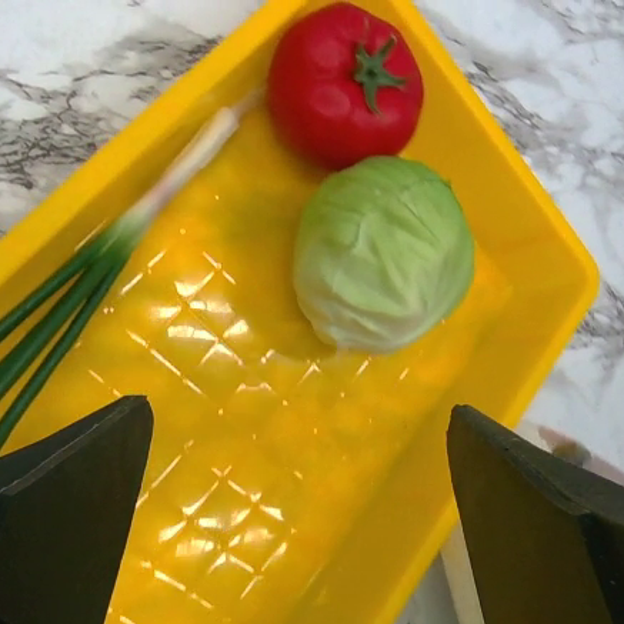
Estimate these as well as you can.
* **remaining stroke from the fingertips to the yellow tray at [296, 513]:** 5.2 centimeters
* **the tomato at [344, 89] lateral position vs fingertips:** 1.9 centimeters right
